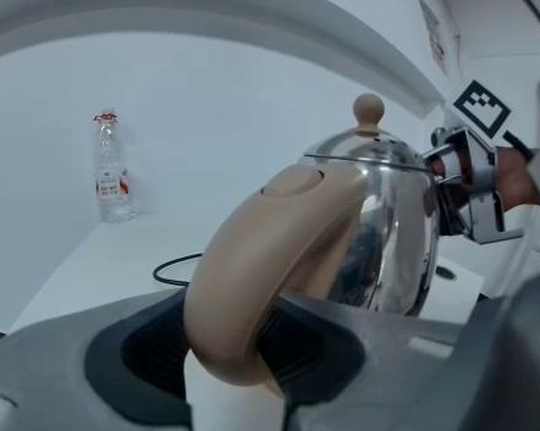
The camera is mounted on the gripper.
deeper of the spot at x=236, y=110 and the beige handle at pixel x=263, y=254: The spot at x=236, y=110.
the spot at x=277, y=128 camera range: 593 millimeters.
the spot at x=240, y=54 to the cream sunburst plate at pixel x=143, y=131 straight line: Not in frame.
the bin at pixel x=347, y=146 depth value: Not in this picture.
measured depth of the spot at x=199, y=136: 481 millimeters.
